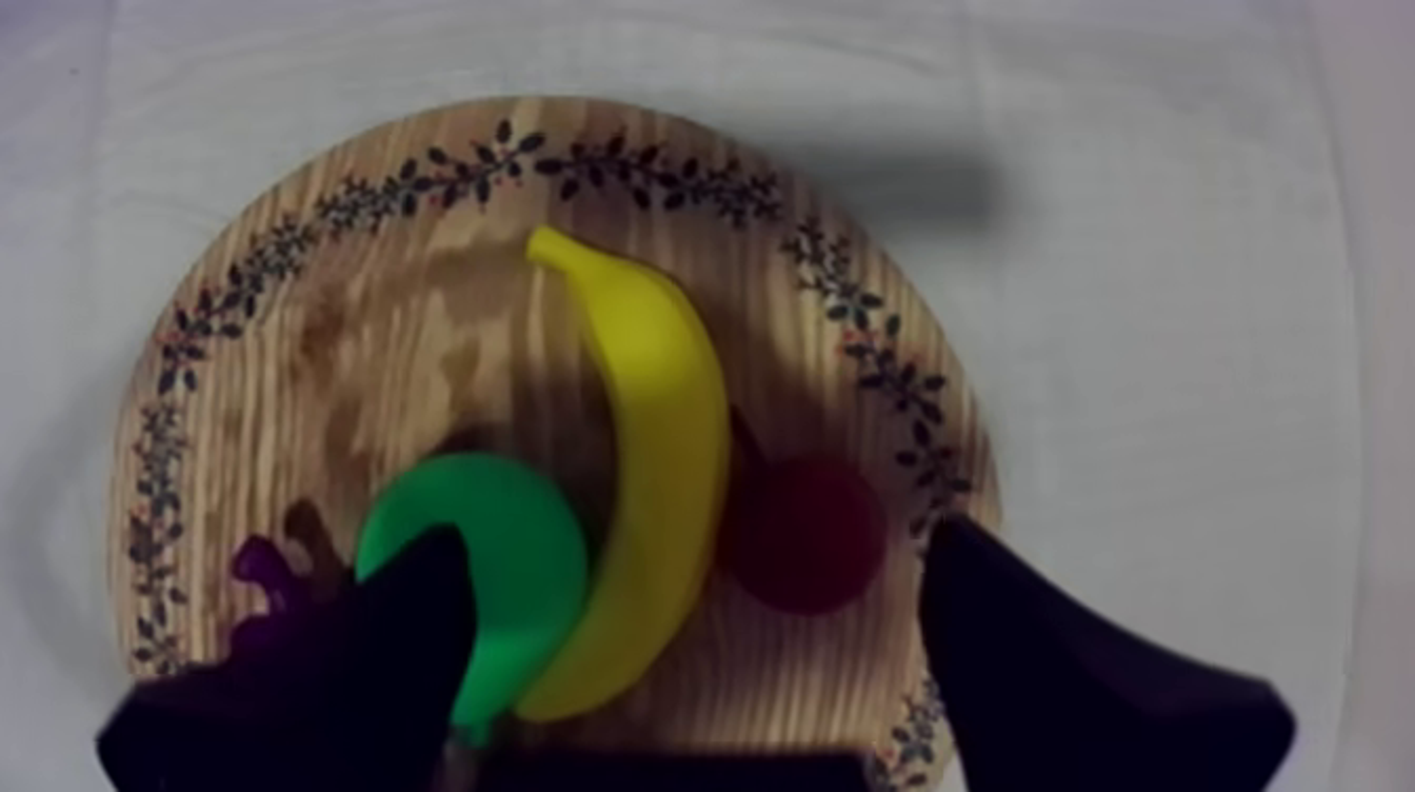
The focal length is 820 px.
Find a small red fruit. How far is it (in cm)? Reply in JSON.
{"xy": [801, 533], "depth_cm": 22.7}
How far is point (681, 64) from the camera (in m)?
0.257
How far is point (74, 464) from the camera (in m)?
0.227
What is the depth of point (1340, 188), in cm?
29.6
